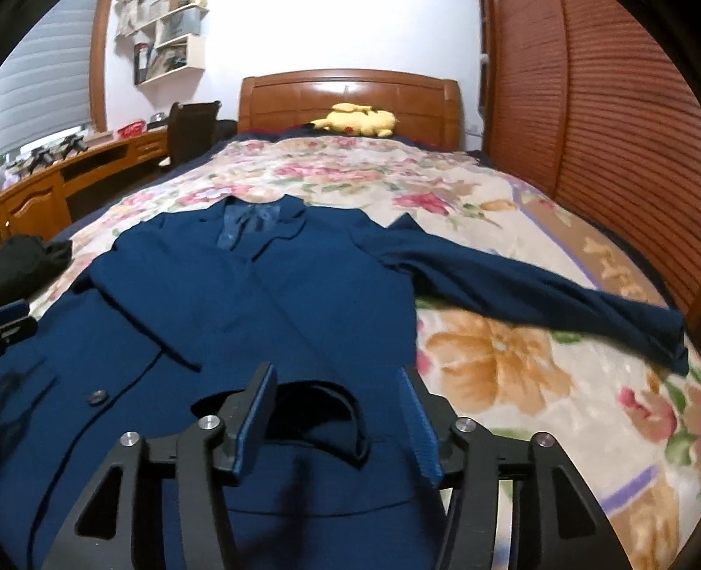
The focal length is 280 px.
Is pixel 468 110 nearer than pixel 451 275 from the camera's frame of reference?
No

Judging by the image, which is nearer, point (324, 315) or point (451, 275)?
point (324, 315)

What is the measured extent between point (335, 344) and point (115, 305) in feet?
0.830

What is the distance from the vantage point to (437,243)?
311 millimetres

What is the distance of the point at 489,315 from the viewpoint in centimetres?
26.3

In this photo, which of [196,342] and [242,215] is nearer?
[196,342]

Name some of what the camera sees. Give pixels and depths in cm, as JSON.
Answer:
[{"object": "jacket", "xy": [252, 303], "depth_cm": 24.2}]

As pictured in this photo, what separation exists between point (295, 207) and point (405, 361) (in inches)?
13.56

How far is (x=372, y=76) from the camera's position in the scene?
144.0 cm

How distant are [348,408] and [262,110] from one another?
1952 millimetres

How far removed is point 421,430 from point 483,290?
0.222 m

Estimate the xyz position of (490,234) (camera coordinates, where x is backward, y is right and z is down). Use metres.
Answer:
(-0.457, 0.252, -0.092)

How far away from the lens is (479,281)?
26.9 cm

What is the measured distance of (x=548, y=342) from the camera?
0.239m

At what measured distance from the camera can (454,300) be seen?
0.269 m

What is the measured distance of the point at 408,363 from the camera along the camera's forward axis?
202 mm

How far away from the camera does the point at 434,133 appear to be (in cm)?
154.9

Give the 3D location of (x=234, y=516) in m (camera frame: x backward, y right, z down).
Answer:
(-0.097, -0.057, 0.117)
